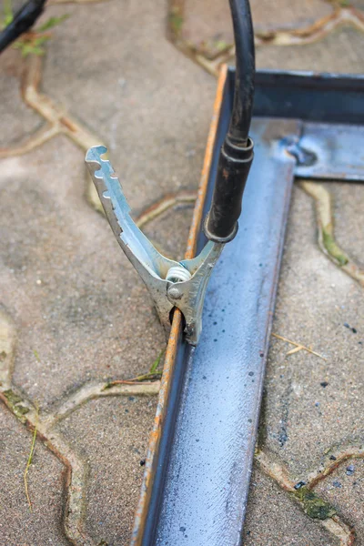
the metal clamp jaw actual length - 5.9 inches
